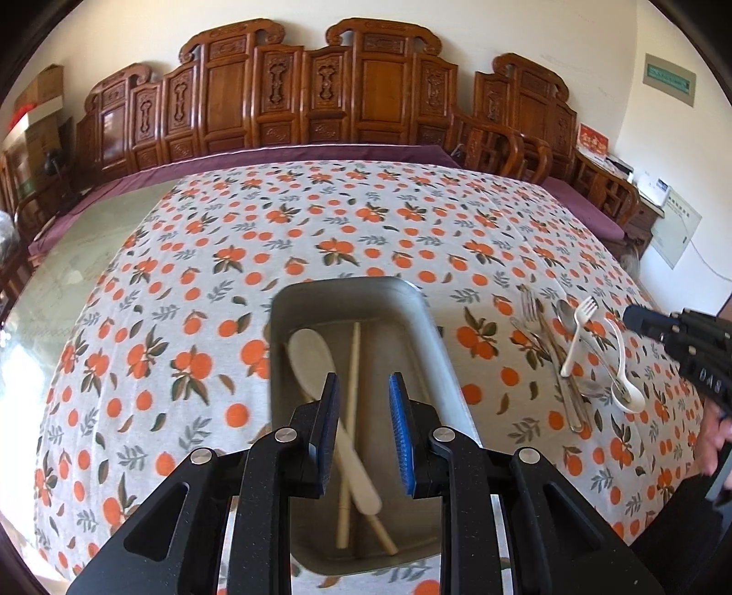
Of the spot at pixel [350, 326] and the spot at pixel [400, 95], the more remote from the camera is the spot at pixel [400, 95].
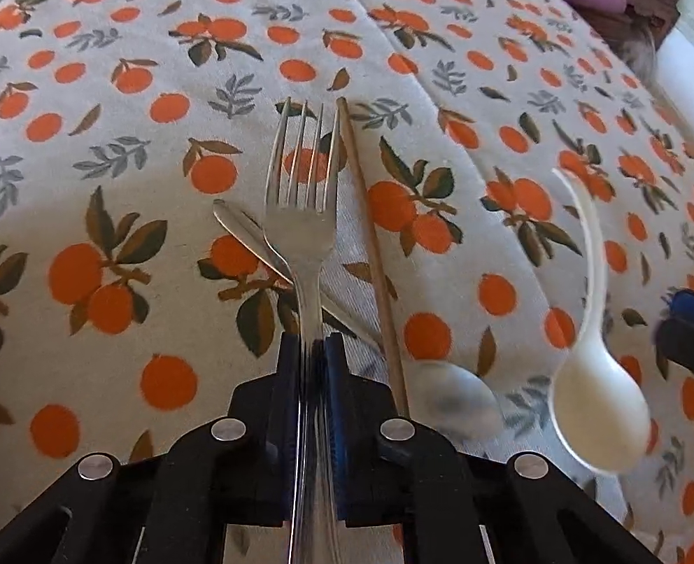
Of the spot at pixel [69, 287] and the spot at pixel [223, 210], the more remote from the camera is the spot at pixel [223, 210].
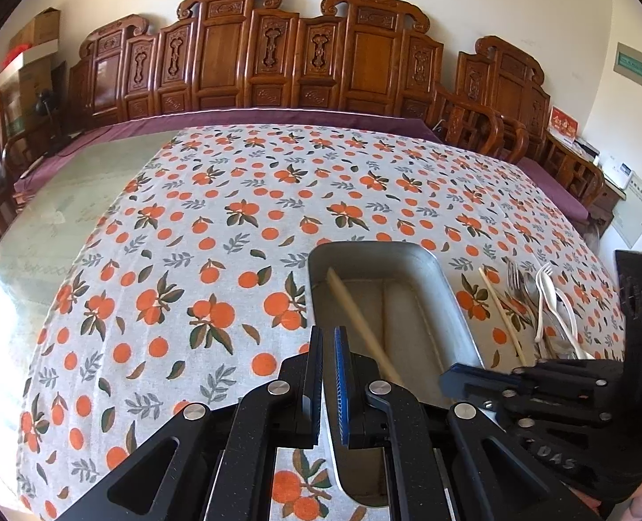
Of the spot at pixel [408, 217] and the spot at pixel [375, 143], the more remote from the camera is the spot at pixel [375, 143].
